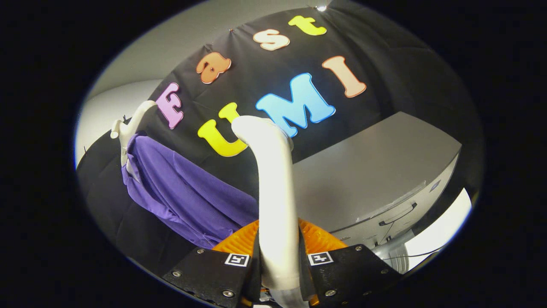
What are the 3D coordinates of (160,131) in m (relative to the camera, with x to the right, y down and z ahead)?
(-0.862, -0.235, 0.740)

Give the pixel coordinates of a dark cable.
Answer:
(407, 256)

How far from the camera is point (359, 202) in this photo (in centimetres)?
25.3

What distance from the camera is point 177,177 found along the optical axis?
0.248m

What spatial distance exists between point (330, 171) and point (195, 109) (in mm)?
826

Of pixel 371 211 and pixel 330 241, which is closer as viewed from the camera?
pixel 330 241

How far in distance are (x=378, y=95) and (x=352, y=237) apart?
0.848 m

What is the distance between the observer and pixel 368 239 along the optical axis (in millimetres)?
229

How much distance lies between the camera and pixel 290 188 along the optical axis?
0.118m

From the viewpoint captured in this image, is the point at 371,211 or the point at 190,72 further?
the point at 190,72

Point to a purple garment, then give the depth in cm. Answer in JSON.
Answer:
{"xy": [188, 192], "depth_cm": 26.2}

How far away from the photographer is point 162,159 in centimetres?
23.4

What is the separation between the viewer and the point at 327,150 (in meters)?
0.495

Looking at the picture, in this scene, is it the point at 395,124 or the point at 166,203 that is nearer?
the point at 166,203

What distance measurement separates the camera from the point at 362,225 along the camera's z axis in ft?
0.797

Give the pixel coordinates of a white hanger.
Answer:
(130, 124)

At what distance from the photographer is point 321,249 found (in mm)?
76

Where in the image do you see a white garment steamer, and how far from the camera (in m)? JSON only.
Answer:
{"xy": [273, 188], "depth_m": 0.114}

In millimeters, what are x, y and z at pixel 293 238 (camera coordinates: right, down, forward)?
(12, 70, 92)

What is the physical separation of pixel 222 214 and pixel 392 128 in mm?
613

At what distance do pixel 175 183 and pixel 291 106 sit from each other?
2.125 ft
